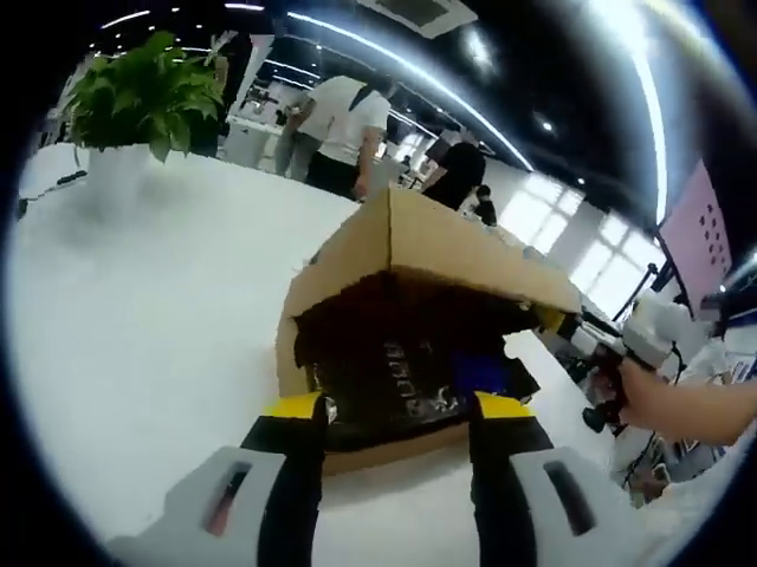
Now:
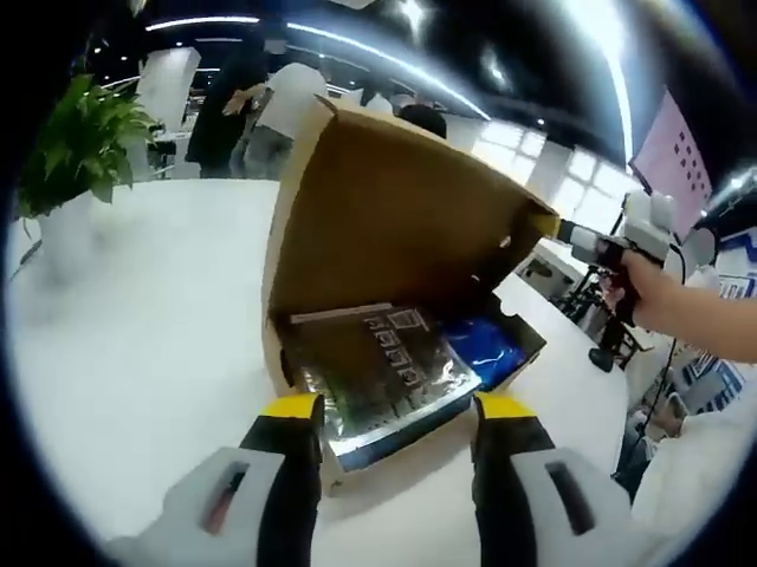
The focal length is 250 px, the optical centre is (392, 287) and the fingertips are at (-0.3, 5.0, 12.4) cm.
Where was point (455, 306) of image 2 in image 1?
[463, 339]
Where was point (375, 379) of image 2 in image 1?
[375, 384]
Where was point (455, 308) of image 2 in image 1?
[463, 341]
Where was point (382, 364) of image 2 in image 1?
[384, 374]
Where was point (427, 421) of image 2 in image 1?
[418, 427]
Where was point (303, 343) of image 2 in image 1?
[316, 342]
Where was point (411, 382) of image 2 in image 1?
[406, 394]
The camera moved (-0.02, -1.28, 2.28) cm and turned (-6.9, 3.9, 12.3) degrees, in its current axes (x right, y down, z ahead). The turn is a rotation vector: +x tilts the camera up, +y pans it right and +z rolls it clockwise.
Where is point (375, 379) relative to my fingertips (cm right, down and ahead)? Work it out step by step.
In image 1: (375, 384)
Lens distortion: small
Without the rotation = (375, 384) rotated by (6.9, -3.9, -12.3) degrees = (376, 354)
Shift in y = 354 - 379 = -25 px
Pixels from centre = 354 - 287 = 67 px
Depth = (focal length * move down - pixels from centre * move ahead) / shift = (250 * (-1.28) - 67 * 2.28) / (-25) = (-320 - 152.76) / (-25) = -472.76 / (-25) = 18.9 cm
Right of the camera ~ -1.4 cm
Down from the camera ~ 7.3 cm
From the fingertips = (right, down, depth) - fingertips = (-1.4, 7.3, 18.9) - (-0.3, 5.0, 12.4) = (-1.1, 2.3, 6.5) cm
Would closing now pinch that exact spot? no
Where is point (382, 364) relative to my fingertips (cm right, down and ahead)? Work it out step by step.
In image 1: (384, 374)
Lens distortion: small
Without the rotation = (384, 374) rotated by (6.9, -3.9, -12.3) degrees = (383, 343)
Shift in y = 343 - 364 = -21 px
Pixels from centre = 343 - 287 = 56 px
Depth = (focal length * move down - pixels from centre * move ahead) / shift = (250 * (-1.28) - 56 * 2.28) / (-21) = (-320 - 127.68) / (-21) = -447.68 / (-21) = 21.3 cm
Right of the camera ~ -0.9 cm
Down from the camera ~ 6.8 cm
From the fingertips = (right, down, depth) - fingertips = (-0.9, 6.8, 21.3) - (-0.3, 5.0, 12.4) = (-0.6, 1.8, 8.9) cm
Would closing now pinch that exact spot? no
